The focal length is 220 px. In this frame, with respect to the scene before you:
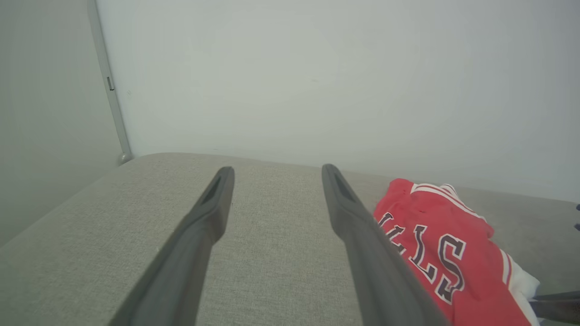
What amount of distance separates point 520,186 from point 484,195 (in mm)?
349

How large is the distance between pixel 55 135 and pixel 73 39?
0.709 ft

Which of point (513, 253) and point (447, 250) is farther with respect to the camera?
point (513, 253)

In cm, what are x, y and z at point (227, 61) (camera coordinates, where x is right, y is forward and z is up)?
(-14.9, 54.6, 23.6)

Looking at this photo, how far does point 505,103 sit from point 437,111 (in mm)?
168

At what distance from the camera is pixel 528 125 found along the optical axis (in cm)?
54.5

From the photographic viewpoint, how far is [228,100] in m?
0.588

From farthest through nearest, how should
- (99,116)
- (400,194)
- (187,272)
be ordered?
(99,116), (400,194), (187,272)

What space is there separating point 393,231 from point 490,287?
0.103 metres

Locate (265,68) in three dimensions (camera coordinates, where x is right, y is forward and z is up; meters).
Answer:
(-0.055, 0.545, 0.218)

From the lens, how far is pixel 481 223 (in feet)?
0.803

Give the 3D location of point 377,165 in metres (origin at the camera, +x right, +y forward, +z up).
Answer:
(0.251, 0.625, -0.026)

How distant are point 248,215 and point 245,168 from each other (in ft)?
0.469

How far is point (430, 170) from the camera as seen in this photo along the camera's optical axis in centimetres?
61.8

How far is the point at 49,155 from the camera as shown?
1.478ft

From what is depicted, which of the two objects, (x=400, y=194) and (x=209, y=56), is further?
(x=209, y=56)

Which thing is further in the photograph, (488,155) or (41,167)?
(488,155)

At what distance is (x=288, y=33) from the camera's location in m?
0.510

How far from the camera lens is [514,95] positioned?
1.701 feet

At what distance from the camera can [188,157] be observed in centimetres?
47.3

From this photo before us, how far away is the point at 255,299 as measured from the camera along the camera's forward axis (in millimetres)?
209

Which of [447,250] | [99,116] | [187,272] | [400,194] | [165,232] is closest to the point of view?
[187,272]

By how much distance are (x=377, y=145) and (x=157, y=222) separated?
0.531 meters
